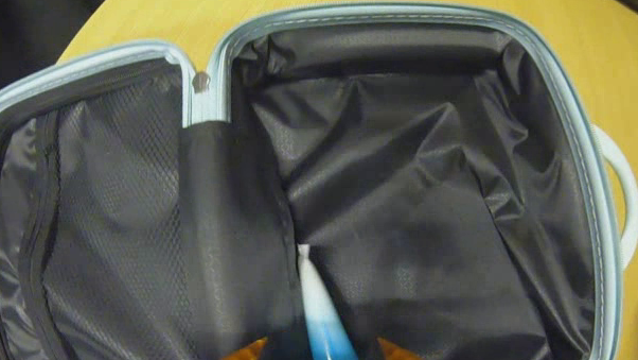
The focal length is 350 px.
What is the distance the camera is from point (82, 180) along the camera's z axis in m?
0.189

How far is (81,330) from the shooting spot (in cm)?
15.4

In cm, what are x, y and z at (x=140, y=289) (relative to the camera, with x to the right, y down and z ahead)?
(-10.1, 6.7, 16.3)

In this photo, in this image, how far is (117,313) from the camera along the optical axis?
157mm

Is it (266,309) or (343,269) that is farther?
(343,269)

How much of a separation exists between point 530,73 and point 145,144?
0.265 meters

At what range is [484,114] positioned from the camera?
0.236 metres

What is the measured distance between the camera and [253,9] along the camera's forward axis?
0.282m

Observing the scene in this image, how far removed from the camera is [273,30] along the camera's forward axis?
0.632ft

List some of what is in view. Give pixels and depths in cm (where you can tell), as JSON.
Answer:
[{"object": "tube", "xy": [331, 347]}, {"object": "suitcase", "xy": [579, 140], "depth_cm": 16.9}]

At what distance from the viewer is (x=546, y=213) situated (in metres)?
0.200

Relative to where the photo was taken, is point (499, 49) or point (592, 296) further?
point (499, 49)

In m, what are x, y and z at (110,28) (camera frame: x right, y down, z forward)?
(-0.222, -0.192, 0.281)

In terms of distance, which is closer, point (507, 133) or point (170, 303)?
point (170, 303)

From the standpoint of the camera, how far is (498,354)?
18.5cm

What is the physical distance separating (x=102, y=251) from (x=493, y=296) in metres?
0.259

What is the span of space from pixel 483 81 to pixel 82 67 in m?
0.301

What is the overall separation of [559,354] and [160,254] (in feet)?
0.918
